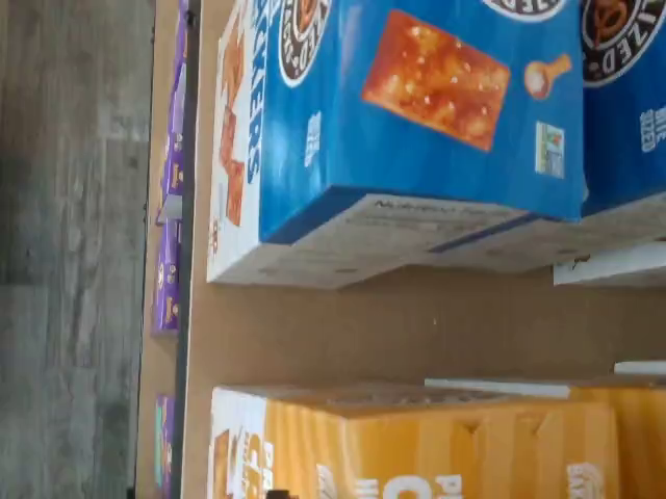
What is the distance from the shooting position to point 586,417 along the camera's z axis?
0.142m

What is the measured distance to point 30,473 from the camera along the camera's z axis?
92.5cm

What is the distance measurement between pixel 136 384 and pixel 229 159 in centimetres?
79.6

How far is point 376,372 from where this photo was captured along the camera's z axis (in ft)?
1.186

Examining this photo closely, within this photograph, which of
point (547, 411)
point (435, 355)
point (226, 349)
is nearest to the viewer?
point (547, 411)

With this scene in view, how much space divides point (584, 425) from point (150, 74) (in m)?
1.069

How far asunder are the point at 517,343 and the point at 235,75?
23.5 centimetres

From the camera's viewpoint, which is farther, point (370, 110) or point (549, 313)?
point (549, 313)

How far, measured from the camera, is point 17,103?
99.6 centimetres

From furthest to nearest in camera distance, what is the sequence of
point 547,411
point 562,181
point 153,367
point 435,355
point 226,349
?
point 153,367, point 435,355, point 226,349, point 562,181, point 547,411

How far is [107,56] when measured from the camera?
1054 mm

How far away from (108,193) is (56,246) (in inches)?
4.55

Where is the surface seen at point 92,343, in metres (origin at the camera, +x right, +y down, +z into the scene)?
(-0.387, 0.128, 0.979)

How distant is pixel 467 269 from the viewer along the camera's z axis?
15.36 inches

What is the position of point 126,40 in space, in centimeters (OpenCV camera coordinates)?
(-36.5, -37.4, 107.0)

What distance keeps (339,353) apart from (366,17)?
233 millimetres

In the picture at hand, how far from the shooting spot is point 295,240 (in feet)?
0.697

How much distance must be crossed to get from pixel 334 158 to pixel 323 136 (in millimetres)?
11

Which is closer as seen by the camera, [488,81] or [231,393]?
[488,81]

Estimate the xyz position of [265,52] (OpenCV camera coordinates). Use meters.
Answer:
(-0.028, -0.076, 0.230)

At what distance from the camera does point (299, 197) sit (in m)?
0.171

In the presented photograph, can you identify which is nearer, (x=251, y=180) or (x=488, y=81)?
(x=488, y=81)

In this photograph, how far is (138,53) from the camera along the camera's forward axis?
1.073 m
